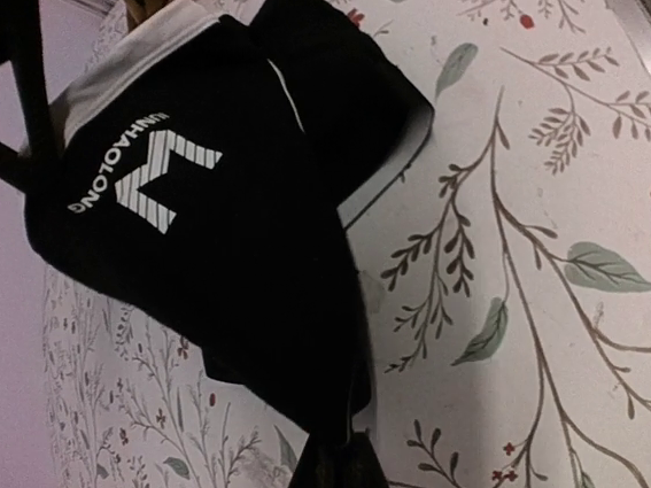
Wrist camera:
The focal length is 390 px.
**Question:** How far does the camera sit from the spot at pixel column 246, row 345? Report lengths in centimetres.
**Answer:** Approximately 11.7 centimetres.

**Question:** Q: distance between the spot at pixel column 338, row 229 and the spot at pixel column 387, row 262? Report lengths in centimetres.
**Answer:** About 2.5 centimetres apart.

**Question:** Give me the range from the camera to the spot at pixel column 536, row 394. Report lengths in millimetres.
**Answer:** The camera is 109 millimetres from the spot at pixel column 536, row 394.

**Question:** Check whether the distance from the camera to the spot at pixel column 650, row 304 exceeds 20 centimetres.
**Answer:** No

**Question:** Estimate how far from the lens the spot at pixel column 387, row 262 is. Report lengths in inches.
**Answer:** That's 6.0 inches.

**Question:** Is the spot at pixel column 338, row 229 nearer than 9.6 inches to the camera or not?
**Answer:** Yes

